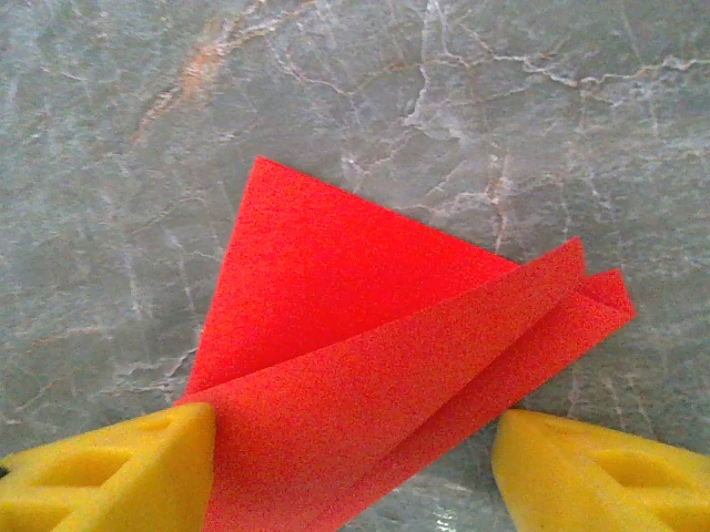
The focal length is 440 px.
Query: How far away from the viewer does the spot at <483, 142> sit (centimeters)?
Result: I'd estimate 9.0 centimeters.
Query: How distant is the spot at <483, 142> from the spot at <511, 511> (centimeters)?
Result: They're about 7.7 centimeters apart.
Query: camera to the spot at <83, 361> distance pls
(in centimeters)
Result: Approximately 14.2 centimeters.
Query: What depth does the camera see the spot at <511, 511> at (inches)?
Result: Estimated at 3.5 inches.
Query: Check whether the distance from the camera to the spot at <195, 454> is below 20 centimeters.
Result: Yes.
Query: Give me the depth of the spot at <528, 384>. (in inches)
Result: The depth is 3.3 inches.
